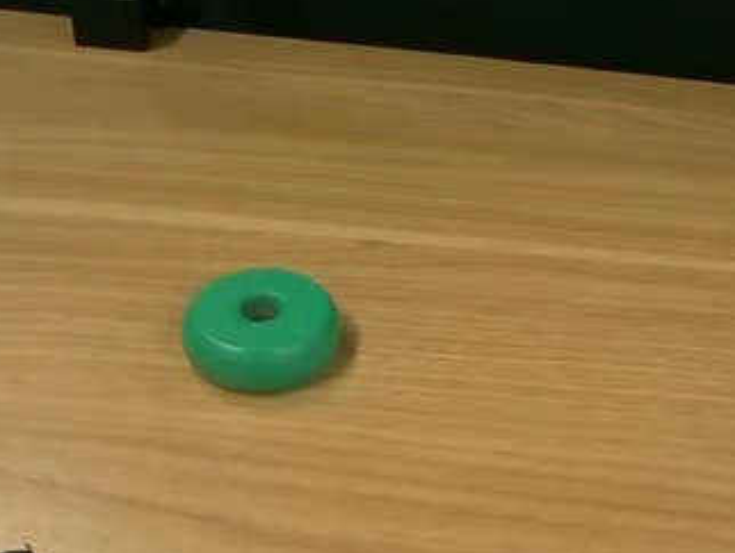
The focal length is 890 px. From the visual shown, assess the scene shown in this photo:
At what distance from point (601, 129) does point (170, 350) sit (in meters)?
0.297

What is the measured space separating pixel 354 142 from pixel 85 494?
0.849 ft

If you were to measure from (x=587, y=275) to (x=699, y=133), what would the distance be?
18.0cm

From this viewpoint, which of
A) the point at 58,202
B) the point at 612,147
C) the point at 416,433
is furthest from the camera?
the point at 612,147

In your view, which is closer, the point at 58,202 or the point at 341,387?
the point at 341,387

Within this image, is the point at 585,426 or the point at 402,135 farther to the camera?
the point at 402,135

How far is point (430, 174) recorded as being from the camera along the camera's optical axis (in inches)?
18.31

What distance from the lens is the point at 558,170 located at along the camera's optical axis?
18.61 inches

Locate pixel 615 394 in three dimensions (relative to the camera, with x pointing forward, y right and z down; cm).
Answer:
(33.1, 9.5, 4.5)

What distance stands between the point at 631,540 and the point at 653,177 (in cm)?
25.1

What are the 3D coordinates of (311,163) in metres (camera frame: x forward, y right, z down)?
(0.469, -0.028, -0.059)

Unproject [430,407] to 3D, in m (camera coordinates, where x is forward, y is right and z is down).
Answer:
(0.324, 0.023, 0.048)

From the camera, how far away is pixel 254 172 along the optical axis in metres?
0.460

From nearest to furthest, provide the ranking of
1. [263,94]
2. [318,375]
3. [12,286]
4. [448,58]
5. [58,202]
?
[318,375] < [12,286] < [58,202] < [263,94] < [448,58]

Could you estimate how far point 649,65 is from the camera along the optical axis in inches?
27.18

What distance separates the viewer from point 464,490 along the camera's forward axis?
11.54 inches

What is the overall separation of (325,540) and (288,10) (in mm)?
543

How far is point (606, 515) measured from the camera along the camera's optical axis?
28.4 cm

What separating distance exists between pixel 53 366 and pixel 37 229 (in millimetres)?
97

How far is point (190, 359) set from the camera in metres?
0.343

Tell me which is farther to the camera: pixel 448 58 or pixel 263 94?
pixel 448 58

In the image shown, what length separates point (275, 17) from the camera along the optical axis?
28.88 inches

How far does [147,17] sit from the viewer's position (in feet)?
1.903
